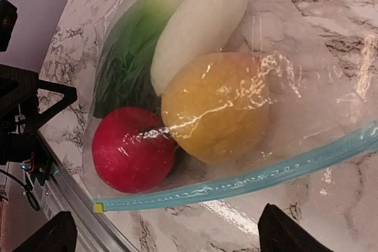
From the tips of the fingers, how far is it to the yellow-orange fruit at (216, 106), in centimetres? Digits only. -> 7.4
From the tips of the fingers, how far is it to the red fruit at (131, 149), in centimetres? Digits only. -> 9.7
